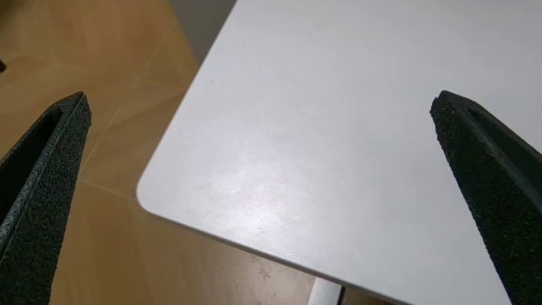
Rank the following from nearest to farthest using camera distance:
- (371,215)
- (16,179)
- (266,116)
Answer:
(16,179), (371,215), (266,116)

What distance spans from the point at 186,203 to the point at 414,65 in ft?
0.87

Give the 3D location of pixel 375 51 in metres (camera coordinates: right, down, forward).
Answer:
(0.110, -0.108, 0.473)

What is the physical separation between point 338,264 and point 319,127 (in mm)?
134

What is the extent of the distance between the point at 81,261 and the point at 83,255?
0.054ft

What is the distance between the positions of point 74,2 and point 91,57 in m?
0.44

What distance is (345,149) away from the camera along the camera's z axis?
42.5cm

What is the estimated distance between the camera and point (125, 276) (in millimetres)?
1250

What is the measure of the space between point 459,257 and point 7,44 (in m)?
2.17

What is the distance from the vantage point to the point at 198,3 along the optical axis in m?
1.12

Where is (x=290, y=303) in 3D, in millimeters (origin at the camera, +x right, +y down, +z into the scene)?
(46, 377, 1152)

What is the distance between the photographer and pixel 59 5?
79.33 inches

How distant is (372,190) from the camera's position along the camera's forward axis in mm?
401

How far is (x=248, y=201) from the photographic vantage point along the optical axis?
1.366 ft

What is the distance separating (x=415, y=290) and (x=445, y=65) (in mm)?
221

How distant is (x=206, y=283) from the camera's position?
1202 mm

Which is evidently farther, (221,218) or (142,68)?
(142,68)

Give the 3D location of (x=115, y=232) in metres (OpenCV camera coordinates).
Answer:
(-0.474, 0.243, 1.323)

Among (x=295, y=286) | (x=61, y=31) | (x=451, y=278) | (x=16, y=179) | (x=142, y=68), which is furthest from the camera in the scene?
(x=61, y=31)

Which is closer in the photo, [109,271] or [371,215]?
[371,215]

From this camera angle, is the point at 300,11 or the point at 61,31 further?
the point at 61,31

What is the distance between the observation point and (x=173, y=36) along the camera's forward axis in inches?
68.81

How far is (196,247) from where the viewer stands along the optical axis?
125.8 centimetres
